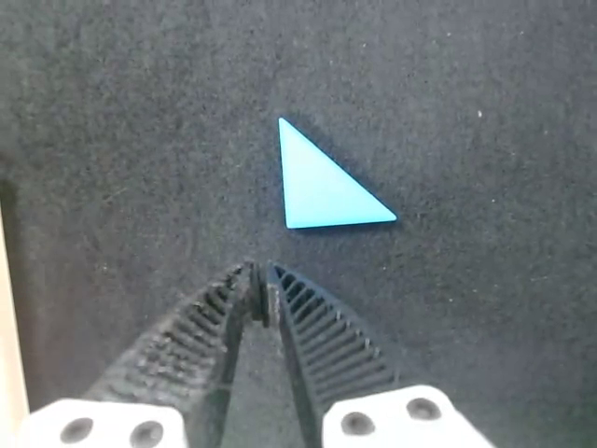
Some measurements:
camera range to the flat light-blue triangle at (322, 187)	134 mm
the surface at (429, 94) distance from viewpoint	137 mm
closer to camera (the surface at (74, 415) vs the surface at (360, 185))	the surface at (74, 415)
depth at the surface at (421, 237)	139 mm
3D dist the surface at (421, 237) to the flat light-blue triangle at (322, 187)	37 mm
